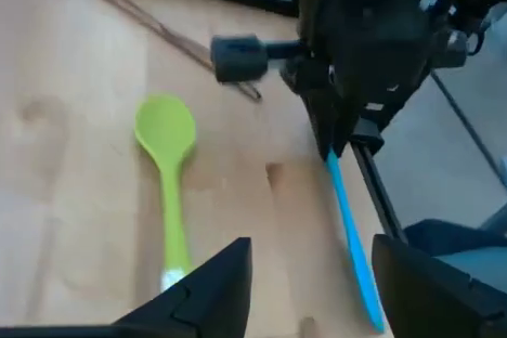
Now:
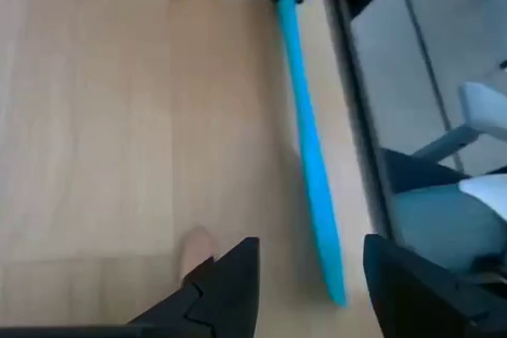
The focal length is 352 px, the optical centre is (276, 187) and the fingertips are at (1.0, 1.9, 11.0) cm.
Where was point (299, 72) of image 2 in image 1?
[342, 195]
